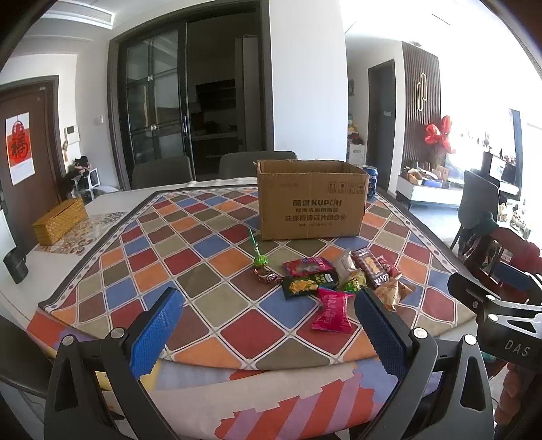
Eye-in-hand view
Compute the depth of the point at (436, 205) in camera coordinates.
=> 2.07 m
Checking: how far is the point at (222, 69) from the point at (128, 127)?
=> 2.15 m
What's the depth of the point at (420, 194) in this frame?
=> 2.01 m
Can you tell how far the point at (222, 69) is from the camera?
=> 2.66 m
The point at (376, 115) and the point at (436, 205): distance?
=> 1.87 m
